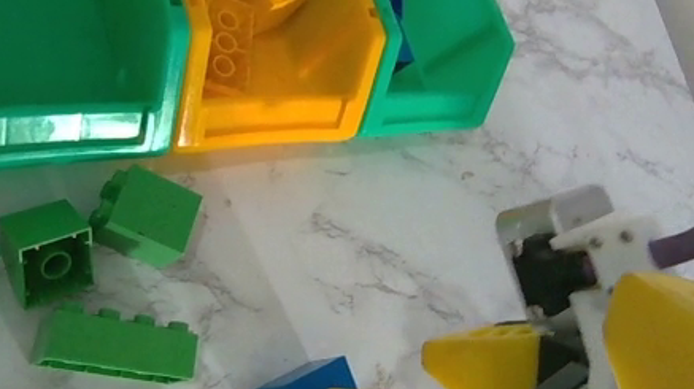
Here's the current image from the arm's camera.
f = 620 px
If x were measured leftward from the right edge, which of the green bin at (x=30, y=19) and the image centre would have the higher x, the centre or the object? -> the object
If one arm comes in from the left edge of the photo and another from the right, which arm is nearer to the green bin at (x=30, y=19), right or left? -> left
